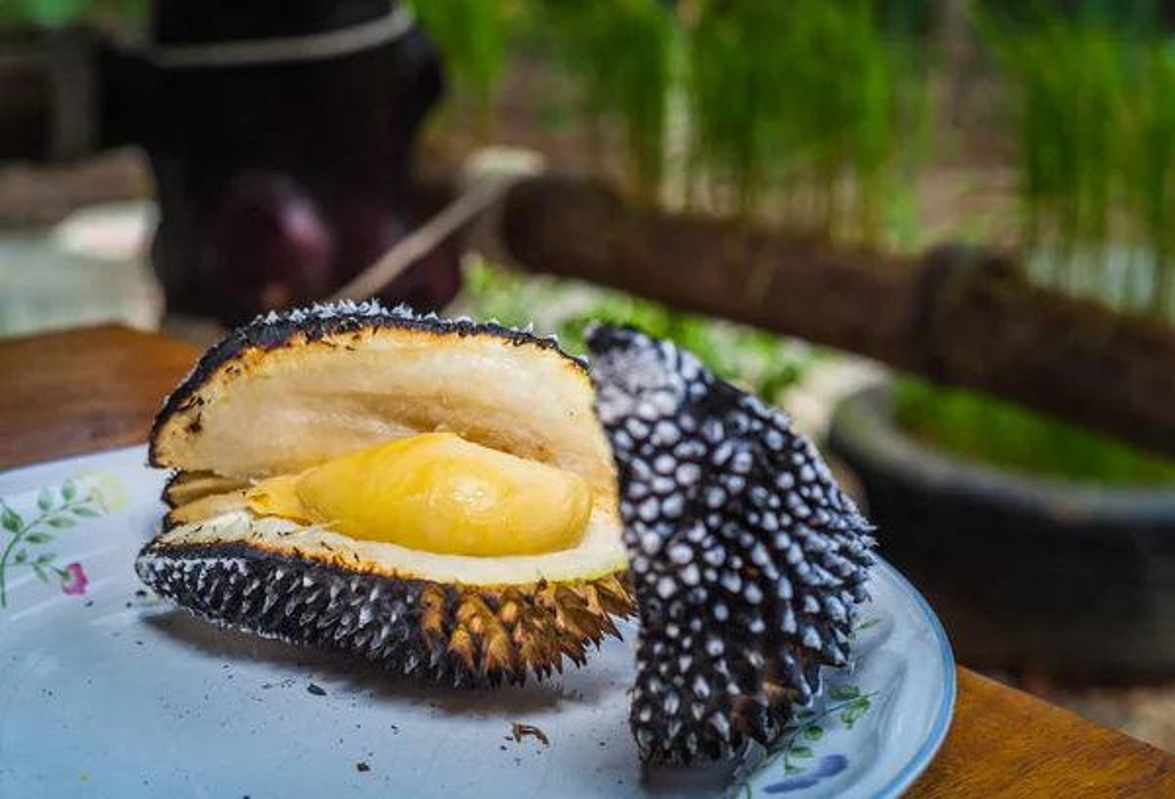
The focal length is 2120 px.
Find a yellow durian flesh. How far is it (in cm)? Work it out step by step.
Pixel: (435, 500)
Opposite edges: (251, 488), (588, 508)
Apparent size = √((588 - 251)² + (508 - 488)²) = 338 px
Actual size ≈ 9.2 cm
Distance from the camera = focal length · actual size / apparent size = 2120 · 9.2 / 338 = 57.7 cm
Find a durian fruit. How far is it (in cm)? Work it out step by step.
Pixel: (394, 492)
Opposite edges: (151, 441), (621, 543)
Apparent size = √((621 - 151)² + (543 - 441)²) = 481 px
Actual size ≈ 13.3 cm
Distance from the camera = focal length · actual size / apparent size = 2120 · 13.3 / 481 = 58.6 cm
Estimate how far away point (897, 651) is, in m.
0.54
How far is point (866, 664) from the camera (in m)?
0.54
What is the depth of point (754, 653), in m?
0.52
